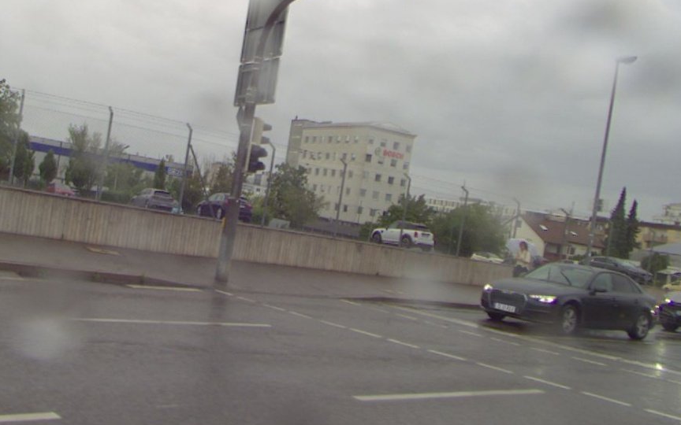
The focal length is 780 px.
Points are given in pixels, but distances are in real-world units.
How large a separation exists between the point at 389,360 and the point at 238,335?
1820 mm

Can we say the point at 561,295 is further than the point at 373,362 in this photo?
Yes

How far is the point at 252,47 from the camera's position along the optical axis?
54.6ft

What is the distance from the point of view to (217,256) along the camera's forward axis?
733 inches

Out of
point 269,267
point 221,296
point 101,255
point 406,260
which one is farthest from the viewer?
point 406,260

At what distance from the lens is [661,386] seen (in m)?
11.2

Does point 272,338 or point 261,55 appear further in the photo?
point 261,55

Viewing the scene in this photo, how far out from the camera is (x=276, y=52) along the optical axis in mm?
15862

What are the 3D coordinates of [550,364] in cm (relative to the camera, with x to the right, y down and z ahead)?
(287, 206, 1181)

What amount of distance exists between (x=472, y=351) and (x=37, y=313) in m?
6.27

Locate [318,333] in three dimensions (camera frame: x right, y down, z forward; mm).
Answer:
(-351, 1599, 10891)

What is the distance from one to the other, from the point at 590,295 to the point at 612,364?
4.47 meters

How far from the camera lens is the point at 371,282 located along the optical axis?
20240 mm

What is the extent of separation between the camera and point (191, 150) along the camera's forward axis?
17931mm

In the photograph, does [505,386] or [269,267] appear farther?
[269,267]

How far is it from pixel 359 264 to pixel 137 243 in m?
6.92

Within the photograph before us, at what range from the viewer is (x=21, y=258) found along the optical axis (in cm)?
1269

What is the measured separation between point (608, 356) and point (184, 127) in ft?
32.3

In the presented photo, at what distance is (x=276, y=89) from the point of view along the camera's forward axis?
15620 millimetres

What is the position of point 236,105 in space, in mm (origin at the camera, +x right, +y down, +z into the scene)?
(-2318, -2266, 16950)

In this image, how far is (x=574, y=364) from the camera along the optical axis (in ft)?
40.2

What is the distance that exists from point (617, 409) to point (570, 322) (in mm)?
8317

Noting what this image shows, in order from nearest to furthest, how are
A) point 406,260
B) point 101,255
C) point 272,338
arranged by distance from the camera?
point 272,338 → point 101,255 → point 406,260
